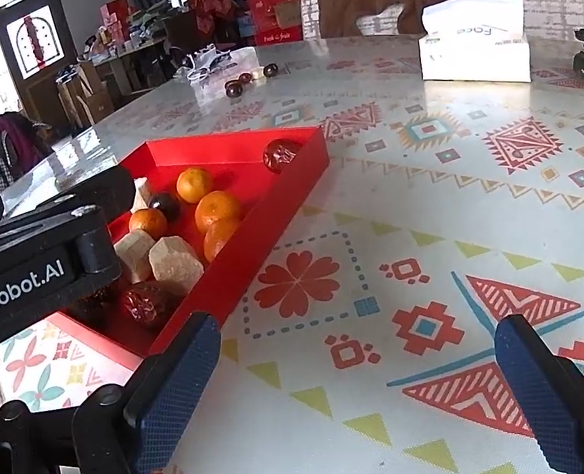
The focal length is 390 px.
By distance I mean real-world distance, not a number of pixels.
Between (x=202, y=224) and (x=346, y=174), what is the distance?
5.00 inches

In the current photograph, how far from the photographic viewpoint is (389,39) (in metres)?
0.692

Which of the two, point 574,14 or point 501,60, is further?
point 574,14

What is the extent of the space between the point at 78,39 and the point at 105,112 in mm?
1473

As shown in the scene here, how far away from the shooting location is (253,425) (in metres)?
0.169

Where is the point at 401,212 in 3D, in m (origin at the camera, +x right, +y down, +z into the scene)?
(0.075, -0.016, 0.258)

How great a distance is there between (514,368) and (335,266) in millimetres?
154

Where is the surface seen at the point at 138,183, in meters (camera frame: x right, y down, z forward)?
(-0.146, -0.047, 0.340)

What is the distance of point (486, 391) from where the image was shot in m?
0.145

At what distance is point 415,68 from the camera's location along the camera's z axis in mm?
500

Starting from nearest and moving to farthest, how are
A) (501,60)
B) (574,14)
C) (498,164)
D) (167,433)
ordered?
1. (167,433)
2. (498,164)
3. (501,60)
4. (574,14)

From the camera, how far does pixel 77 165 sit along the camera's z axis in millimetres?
591

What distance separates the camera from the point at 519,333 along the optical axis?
3.47 inches

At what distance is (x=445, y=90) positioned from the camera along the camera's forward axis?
41.1 cm

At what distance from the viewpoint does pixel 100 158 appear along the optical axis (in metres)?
0.573

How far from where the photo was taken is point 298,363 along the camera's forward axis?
0.190 m

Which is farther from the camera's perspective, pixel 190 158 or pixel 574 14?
pixel 574 14

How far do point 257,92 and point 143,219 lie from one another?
14.59 inches

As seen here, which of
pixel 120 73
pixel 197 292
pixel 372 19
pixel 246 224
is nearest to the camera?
pixel 197 292

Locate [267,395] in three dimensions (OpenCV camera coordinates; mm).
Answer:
(-14, 79, 180)

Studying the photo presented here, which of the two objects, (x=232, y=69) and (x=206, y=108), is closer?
(x=206, y=108)

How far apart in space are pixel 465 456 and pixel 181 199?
12.39 inches

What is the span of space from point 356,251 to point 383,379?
0.094 m
